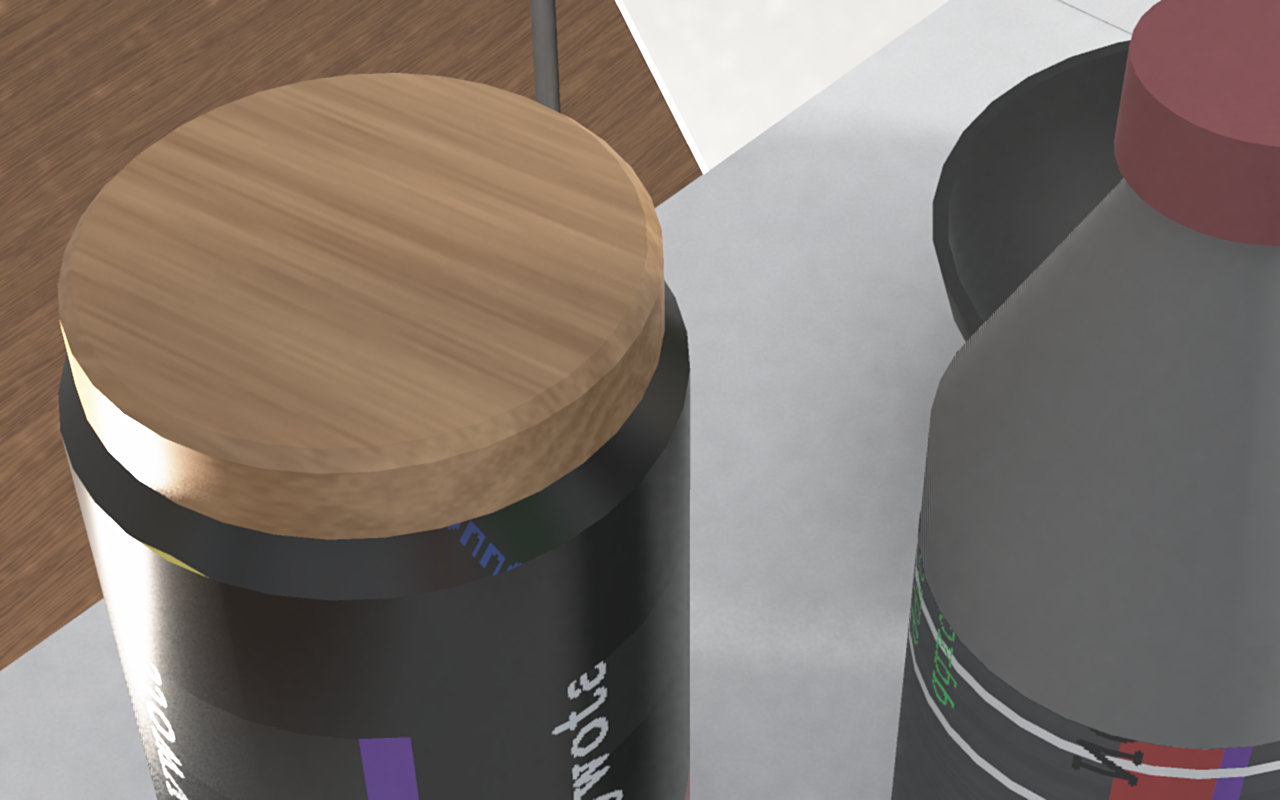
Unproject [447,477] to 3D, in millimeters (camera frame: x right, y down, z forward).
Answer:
(-22, 9, 269)

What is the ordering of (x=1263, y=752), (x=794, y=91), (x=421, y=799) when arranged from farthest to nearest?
(x=794, y=91), (x=421, y=799), (x=1263, y=752)

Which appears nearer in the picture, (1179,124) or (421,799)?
(1179,124)

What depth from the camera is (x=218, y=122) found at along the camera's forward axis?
0.309 meters

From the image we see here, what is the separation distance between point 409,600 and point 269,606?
0.017 metres

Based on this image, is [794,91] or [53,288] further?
[53,288]

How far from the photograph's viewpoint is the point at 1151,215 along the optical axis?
25.5cm

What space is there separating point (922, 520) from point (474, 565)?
59 mm

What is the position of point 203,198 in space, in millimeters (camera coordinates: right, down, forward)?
(-55, -25, 297)

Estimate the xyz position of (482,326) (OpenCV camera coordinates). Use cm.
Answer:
(-1.9, -0.9, 27.9)

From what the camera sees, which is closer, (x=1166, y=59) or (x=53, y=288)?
(x=1166, y=59)

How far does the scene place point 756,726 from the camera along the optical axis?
423mm

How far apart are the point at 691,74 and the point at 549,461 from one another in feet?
1.721

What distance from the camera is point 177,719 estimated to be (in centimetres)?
30.7

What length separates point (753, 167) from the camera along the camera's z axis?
1.767 ft

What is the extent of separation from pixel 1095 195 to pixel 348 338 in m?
0.256

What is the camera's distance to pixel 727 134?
763 mm

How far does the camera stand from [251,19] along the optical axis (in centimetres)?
291.5

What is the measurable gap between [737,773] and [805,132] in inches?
7.28

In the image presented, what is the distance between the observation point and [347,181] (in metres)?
0.299

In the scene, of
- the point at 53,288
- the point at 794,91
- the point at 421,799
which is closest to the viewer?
the point at 421,799

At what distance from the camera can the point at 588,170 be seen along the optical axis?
0.985 feet

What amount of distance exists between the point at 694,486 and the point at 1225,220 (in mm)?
230
